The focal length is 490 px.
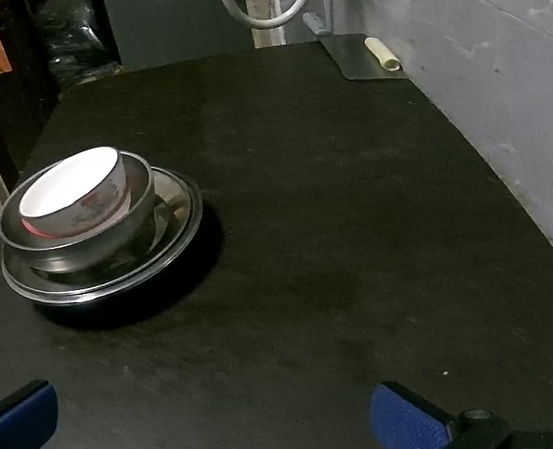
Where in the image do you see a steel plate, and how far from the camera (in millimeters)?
(182,221), 340 millimeters

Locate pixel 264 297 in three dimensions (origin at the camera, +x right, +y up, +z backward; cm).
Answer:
(-0.8, -4.8, -32.5)

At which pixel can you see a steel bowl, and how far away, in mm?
(83,244), 299 mm

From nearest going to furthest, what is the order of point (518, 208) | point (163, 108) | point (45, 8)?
point (518, 208) → point (163, 108) → point (45, 8)

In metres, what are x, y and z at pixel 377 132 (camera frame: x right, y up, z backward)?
(0.103, 0.093, -0.488)

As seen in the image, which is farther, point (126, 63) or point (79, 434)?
point (126, 63)

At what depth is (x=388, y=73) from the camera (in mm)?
605

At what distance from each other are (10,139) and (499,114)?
1829 millimetres

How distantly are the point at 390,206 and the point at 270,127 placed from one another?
0.181m

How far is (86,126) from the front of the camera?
57.7 cm

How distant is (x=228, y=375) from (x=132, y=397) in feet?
0.193

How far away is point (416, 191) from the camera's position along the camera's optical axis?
407 millimetres

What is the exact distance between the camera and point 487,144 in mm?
433

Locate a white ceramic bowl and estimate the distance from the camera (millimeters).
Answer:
[71,193], 312 millimeters

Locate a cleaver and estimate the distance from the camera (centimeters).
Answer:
(357, 55), 65.6 centimeters

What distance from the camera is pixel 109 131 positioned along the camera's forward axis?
0.555m

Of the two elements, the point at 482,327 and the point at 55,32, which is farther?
the point at 55,32

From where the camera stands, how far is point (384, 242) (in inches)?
14.17

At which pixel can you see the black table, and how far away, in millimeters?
(341, 218), 385 millimeters

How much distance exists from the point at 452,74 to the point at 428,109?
6.0 centimetres

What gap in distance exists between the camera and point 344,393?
0.860 feet

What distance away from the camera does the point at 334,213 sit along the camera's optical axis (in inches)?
15.36
